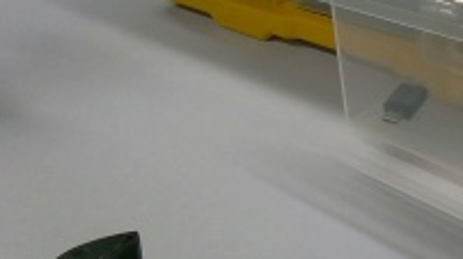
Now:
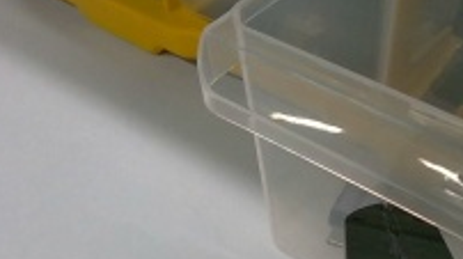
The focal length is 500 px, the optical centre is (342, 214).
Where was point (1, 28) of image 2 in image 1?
[159, 33]
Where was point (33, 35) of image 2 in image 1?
[180, 35]
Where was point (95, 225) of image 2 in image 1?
[226, 137]
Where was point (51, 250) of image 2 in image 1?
[198, 151]
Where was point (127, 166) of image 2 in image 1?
[247, 105]
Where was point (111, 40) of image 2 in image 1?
[234, 34]
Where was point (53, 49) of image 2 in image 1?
[195, 42]
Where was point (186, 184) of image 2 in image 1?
[288, 113]
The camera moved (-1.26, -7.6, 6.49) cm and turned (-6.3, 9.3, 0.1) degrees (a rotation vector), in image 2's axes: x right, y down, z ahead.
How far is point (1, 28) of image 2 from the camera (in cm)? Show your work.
Same point in image 1: (159, 33)
Lens distortion: too large to triangulate
Estimated depth ≈ 26.9 cm
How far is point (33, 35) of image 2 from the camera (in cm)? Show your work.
Same point in image 1: (180, 35)
Lens distortion: small
Without the rotation = (180, 35) rotated by (6.3, -9.3, -0.1) degrees = (73, -45)
Disparity in y = -45 - 35 = -80 px
Pixels from centre = -45 - 214 = -259 px
Depth = (focal length × move down - pixels from centre × move ahead) / disparity = (500 × (-7.6) - (-259) × 6.49) / (-80) = (-3800 - (-1680.91)) / (-80) = -2119.09 / (-80) = 26.5 cm
